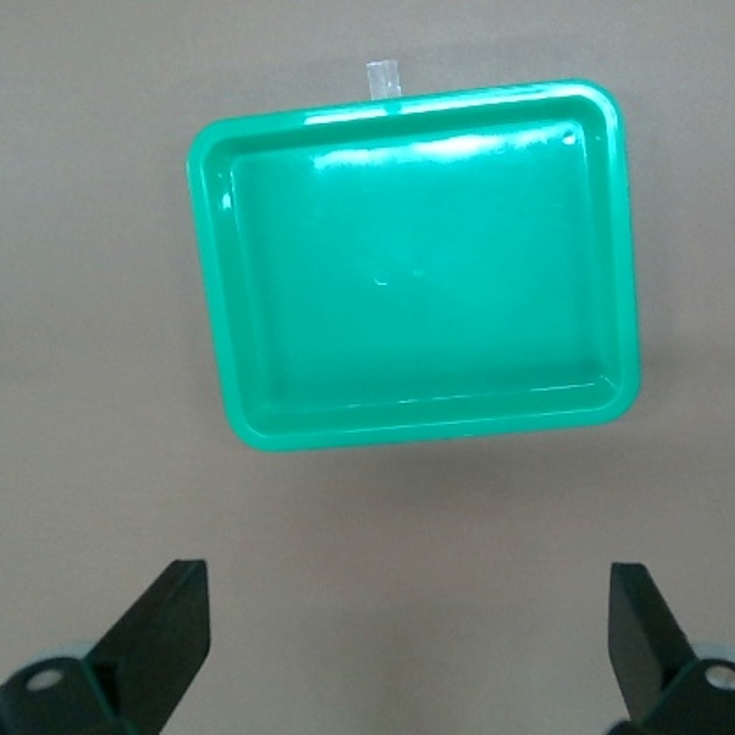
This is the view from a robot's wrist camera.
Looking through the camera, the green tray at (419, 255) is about 55.8 centimetres away.
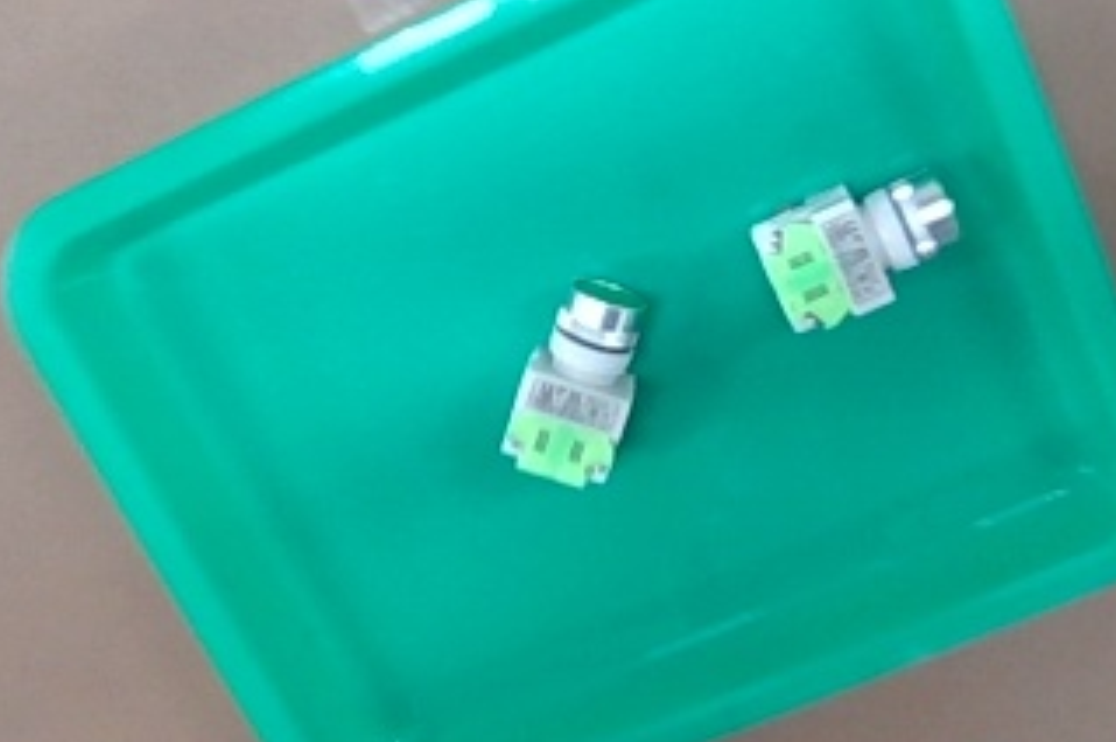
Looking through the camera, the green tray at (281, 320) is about 47.0 centimetres away.
